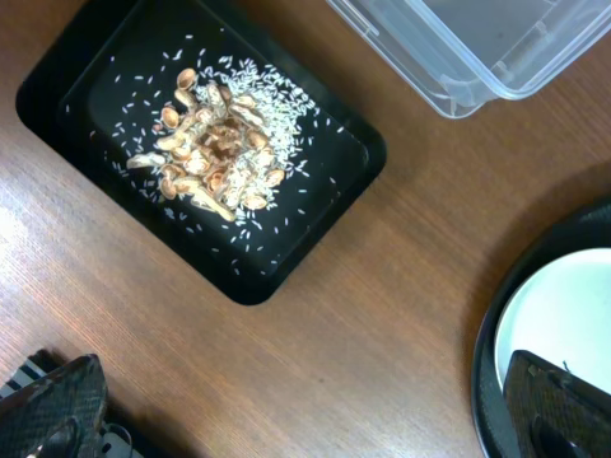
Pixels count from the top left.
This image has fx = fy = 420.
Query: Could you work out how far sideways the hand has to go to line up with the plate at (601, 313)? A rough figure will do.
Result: Lining my fingers up with the plate at (601, 313) takes a sideways move of 27cm right.
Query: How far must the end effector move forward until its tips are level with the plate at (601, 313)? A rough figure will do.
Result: Only counting the approach direction, the plate at (601, 313) is forward of the fingertip plane by 24cm.
